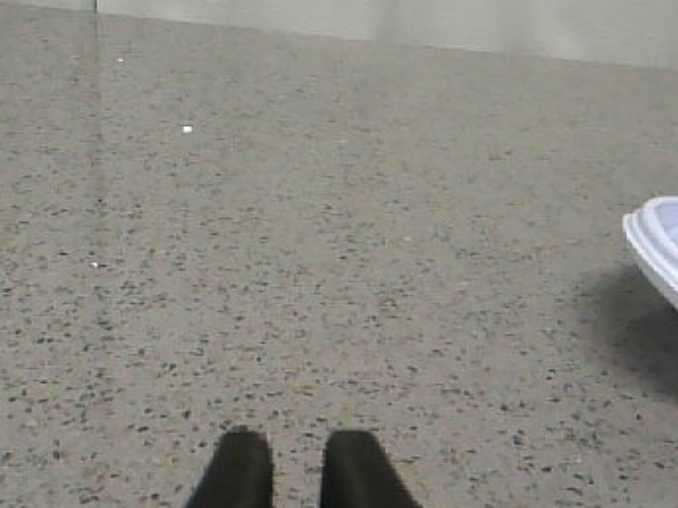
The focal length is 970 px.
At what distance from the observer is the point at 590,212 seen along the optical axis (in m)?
0.41

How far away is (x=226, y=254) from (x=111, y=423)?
4.03 inches

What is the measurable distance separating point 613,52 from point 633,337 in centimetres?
35.6

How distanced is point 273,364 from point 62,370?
0.195 feet

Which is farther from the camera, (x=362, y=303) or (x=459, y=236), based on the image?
(x=459, y=236)

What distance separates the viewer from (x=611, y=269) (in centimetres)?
36.2

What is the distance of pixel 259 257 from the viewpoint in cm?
34.2

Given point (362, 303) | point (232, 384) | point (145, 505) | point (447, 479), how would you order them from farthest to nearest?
point (362, 303) → point (232, 384) → point (447, 479) → point (145, 505)

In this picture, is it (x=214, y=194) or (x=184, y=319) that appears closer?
(x=184, y=319)

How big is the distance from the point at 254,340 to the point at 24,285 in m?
0.08

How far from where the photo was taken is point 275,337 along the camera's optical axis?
0.30m

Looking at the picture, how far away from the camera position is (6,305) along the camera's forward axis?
297 mm

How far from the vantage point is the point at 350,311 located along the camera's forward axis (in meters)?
0.32

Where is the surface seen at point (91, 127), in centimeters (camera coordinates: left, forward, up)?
(11.3, 43.9, 5.8)

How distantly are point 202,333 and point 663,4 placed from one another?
440 millimetres

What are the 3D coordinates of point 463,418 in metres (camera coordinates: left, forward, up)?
(-0.034, 0.271, -0.045)

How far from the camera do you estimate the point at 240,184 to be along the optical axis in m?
0.40

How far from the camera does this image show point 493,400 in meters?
0.28

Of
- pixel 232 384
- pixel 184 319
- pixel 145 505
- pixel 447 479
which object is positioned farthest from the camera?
pixel 184 319

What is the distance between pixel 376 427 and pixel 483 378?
0.141 ft

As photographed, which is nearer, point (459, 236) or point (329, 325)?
point (329, 325)

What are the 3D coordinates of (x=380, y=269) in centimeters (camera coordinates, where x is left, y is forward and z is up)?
(-1.5, 34.4, -0.6)

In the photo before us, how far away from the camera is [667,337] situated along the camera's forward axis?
0.32 metres
